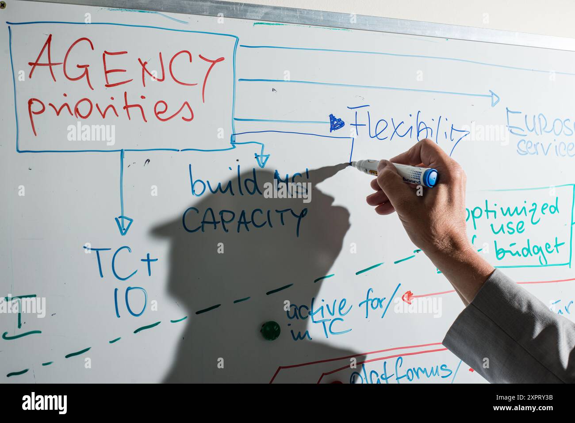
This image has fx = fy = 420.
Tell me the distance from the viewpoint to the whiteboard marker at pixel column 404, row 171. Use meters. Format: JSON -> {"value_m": 0.618}
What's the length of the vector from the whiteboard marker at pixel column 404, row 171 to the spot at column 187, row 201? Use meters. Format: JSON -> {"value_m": 0.333}
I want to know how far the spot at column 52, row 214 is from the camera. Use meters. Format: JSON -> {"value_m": 0.624}
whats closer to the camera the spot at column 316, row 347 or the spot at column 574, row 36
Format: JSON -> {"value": "spot at column 316, row 347"}
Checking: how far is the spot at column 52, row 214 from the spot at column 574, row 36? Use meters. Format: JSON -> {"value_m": 0.996}
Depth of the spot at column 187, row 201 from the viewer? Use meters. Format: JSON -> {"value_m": 0.661}
